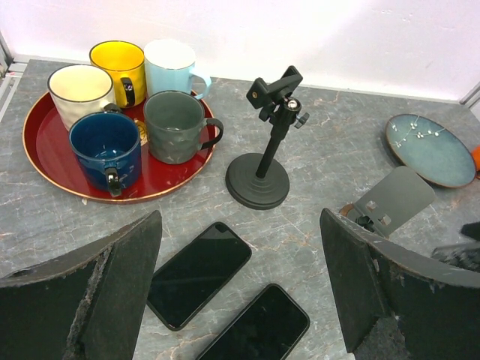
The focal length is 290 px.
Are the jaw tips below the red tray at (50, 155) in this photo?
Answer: yes
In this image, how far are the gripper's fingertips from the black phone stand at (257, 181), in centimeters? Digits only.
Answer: 34.1
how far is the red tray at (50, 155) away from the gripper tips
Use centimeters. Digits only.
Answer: 42.9
